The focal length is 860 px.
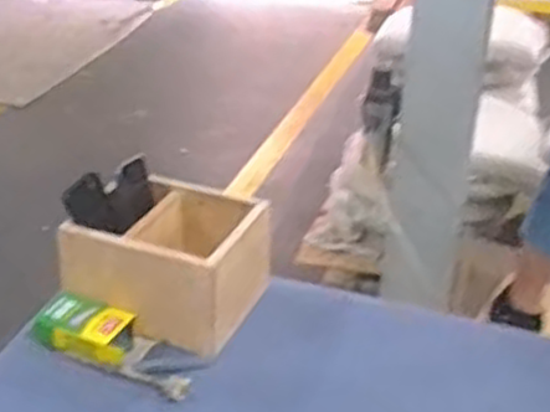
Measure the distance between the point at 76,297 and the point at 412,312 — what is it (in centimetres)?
44.0

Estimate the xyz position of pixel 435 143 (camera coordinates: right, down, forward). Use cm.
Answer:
(27.2, -11.5, 166.5)

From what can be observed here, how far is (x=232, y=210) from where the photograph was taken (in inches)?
47.19

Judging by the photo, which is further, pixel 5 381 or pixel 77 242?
pixel 77 242

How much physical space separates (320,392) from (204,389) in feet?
0.440

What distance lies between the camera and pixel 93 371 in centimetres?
100.2

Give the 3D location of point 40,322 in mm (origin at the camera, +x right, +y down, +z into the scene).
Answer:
(-300, 151, 1078)

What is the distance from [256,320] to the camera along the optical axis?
3.744ft

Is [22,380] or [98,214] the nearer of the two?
[22,380]

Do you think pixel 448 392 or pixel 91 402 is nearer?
pixel 91 402

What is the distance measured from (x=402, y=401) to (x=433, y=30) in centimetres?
74.1

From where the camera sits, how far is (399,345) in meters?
1.132

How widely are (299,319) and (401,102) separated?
619 millimetres

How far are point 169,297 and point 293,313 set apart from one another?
0.186m

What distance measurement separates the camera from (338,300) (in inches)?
48.19

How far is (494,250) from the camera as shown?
8.235 ft

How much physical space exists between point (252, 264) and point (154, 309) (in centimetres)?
14.2

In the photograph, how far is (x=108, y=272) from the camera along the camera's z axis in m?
1.072

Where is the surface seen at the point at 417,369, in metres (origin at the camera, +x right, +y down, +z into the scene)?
(0.158, 0.192, 1.102)

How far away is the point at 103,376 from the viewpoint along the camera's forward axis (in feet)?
3.241

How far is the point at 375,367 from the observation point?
1092mm
